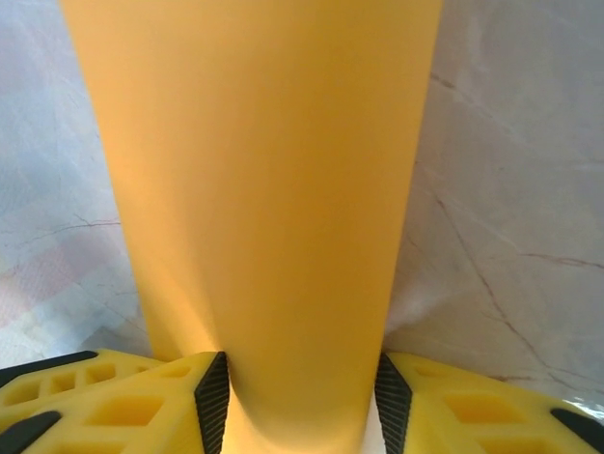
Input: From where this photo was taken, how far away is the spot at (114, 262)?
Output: 13.0 cm
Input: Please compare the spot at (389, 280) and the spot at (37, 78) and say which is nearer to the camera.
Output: the spot at (389, 280)
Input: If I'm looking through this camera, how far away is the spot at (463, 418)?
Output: 7.1 cm
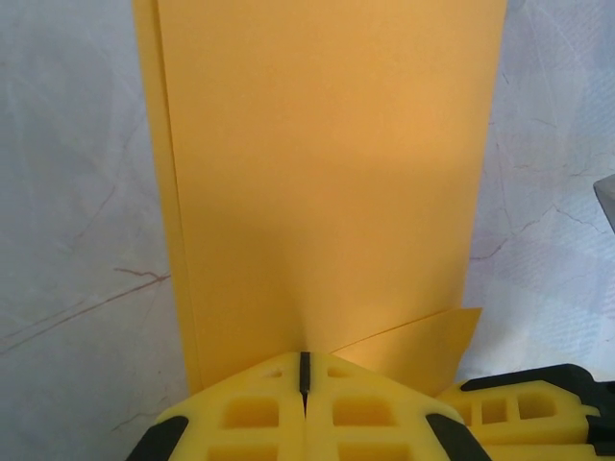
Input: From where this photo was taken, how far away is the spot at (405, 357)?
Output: 12.1 cm
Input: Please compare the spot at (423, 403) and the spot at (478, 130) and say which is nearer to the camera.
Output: the spot at (423, 403)
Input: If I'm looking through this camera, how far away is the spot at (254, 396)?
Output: 7.0 cm
